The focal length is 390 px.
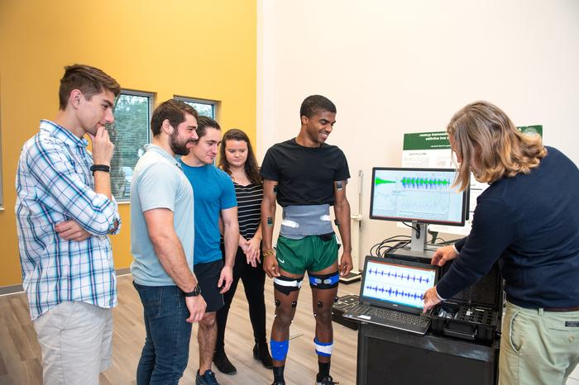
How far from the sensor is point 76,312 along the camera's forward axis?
1.25 meters

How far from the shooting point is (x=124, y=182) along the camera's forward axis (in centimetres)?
474

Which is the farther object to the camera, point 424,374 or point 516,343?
point 424,374

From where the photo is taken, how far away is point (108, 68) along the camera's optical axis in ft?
14.5

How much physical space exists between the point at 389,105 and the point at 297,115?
1.42 m

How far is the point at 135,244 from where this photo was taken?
1537 millimetres

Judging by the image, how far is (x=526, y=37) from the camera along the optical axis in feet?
10.6

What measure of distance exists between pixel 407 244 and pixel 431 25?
8.76ft

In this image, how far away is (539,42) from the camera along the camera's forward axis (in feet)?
10.4

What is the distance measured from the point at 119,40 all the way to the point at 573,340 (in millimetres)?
4850

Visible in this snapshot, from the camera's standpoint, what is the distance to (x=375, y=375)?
1779 mm

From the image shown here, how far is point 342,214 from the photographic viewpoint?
2.27m

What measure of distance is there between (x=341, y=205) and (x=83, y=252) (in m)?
1.37

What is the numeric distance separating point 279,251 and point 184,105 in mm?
928

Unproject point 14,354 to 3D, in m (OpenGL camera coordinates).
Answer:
(-1.84, -1.08, -2.63)

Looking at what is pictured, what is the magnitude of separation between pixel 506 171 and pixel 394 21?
3402mm

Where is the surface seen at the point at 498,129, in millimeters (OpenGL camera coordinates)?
(664, 201, -1250)

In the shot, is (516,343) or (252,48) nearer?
(516,343)

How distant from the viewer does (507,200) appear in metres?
1.19

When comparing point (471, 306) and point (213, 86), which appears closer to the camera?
point (471, 306)

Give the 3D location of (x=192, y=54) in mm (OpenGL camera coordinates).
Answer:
(-1242, 1759, -5023)

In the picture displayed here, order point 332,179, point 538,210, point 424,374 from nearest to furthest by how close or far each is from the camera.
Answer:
point 538,210 → point 424,374 → point 332,179

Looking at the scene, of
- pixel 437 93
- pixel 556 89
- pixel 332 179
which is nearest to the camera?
pixel 332 179
